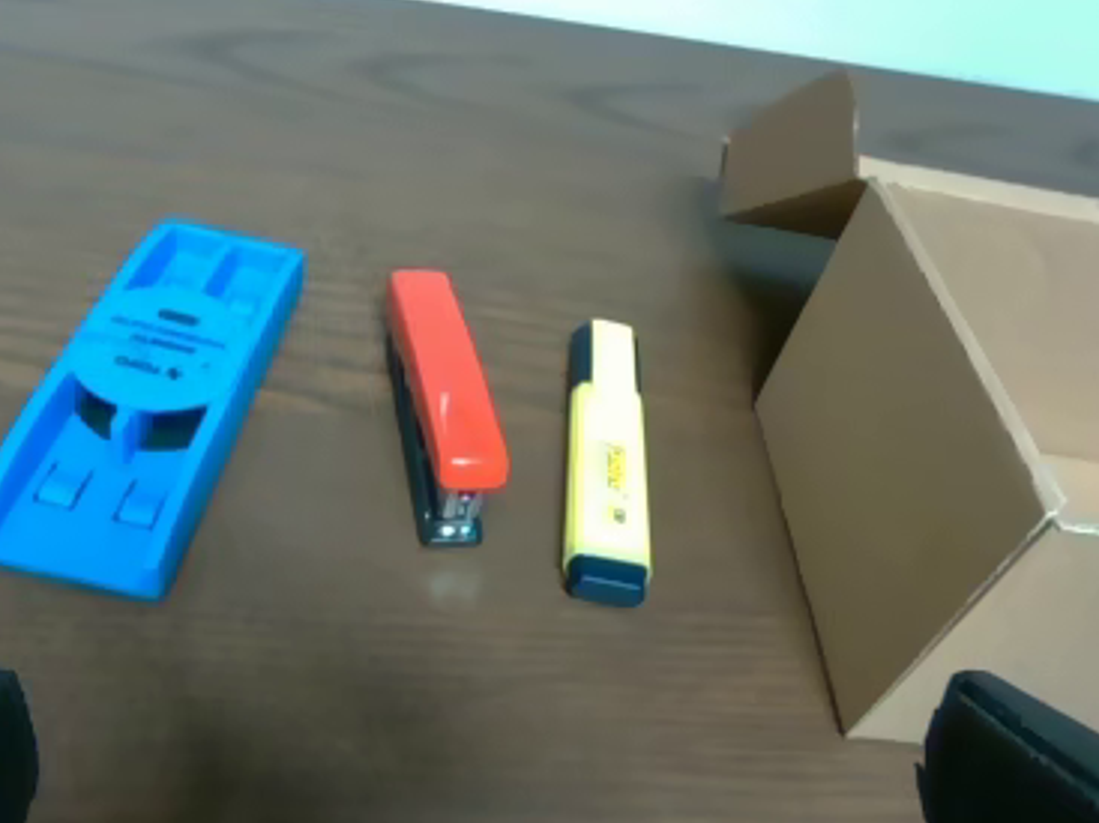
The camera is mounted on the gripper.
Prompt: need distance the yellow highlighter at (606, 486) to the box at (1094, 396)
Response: A straight line from the yellow highlighter at (606, 486) to the box at (1094, 396) would be 18.0 centimeters long.

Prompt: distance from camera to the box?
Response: The box sits 33.5 centimeters from the camera.

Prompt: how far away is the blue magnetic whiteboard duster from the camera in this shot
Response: The picture puts the blue magnetic whiteboard duster at a depth of 27.3 centimeters.

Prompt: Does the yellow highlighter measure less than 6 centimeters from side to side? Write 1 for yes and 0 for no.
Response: 1

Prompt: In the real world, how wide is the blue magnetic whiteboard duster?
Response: The breadth of the blue magnetic whiteboard duster is about 5.5 centimeters.

